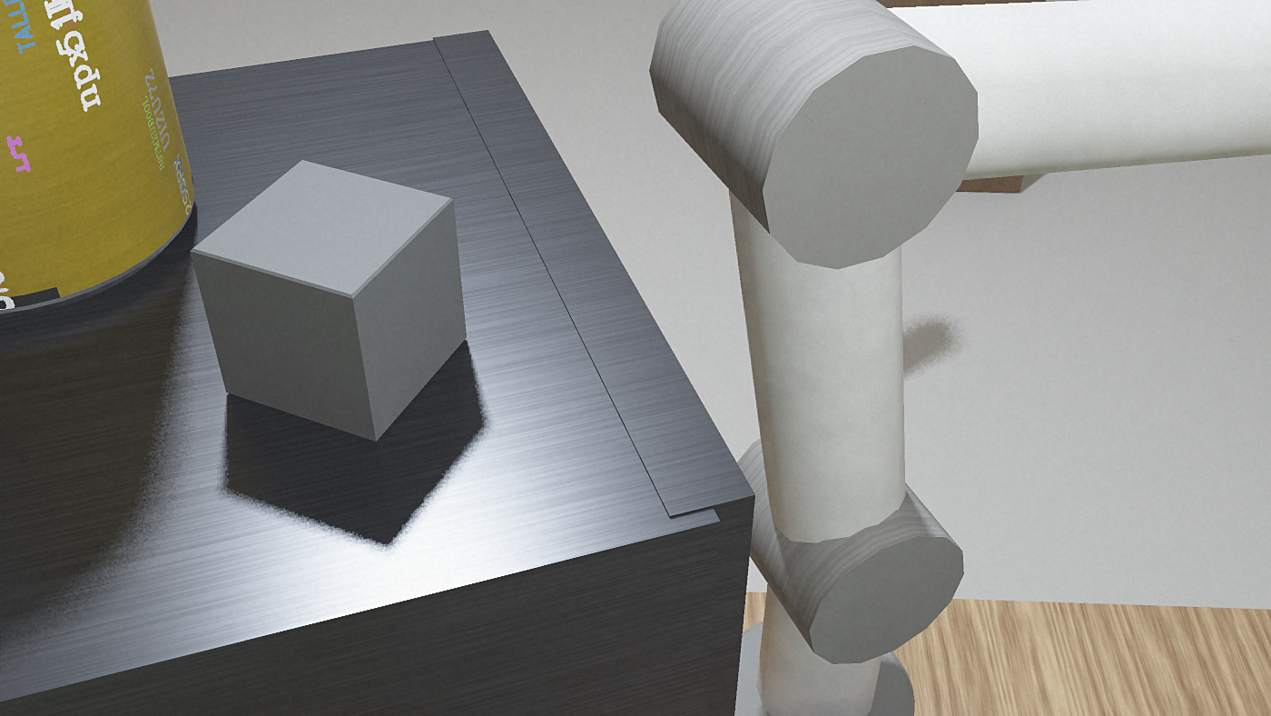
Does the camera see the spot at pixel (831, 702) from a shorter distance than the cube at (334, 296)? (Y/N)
N
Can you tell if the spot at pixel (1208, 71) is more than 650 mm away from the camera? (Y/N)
N
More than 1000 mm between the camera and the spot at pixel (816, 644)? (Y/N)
N
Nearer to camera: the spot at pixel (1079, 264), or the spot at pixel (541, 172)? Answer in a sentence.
Measured from the camera, the closer of the spot at pixel (1079, 264) and the spot at pixel (541, 172) is the spot at pixel (541, 172).
